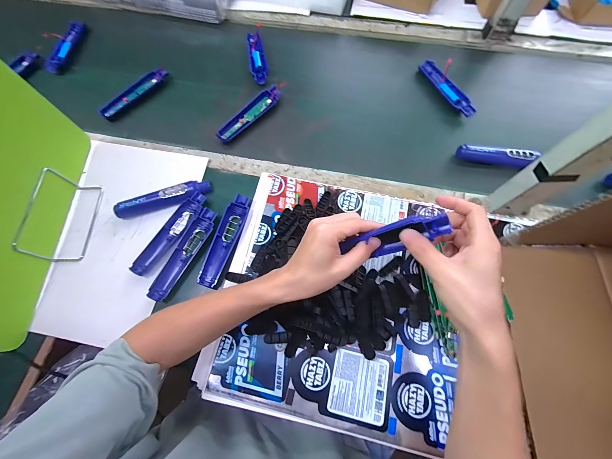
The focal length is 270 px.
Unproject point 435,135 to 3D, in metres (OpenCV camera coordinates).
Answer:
(0.276, -0.201, 0.569)

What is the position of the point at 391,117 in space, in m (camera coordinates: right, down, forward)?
(0.189, -0.248, 0.590)

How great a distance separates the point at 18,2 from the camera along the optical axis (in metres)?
0.580

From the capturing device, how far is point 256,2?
0.703m

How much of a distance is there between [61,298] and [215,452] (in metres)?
0.357

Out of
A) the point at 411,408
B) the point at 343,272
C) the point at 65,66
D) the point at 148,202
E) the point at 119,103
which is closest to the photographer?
the point at 343,272

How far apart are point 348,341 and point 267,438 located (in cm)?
20.1

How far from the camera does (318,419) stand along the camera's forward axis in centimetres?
37.2

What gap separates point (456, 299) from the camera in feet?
0.857

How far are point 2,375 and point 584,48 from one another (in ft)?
7.196

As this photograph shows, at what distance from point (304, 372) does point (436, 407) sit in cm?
19.0

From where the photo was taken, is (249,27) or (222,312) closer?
(222,312)

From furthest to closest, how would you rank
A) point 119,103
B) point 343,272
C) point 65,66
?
1. point 65,66
2. point 119,103
3. point 343,272

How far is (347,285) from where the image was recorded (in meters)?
0.405

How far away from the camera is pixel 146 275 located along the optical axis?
1.499 ft

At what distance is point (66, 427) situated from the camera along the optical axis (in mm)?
237

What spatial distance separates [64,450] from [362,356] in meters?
0.338

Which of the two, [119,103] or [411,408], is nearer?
[411,408]

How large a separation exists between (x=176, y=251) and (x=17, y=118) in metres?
0.254

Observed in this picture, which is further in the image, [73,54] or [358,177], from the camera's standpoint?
[73,54]

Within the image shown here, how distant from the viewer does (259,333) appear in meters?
0.414

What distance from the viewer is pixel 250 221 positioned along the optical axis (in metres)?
0.490

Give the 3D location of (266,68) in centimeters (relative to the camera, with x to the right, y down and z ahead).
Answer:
(-9.0, -37.1, 61.7)
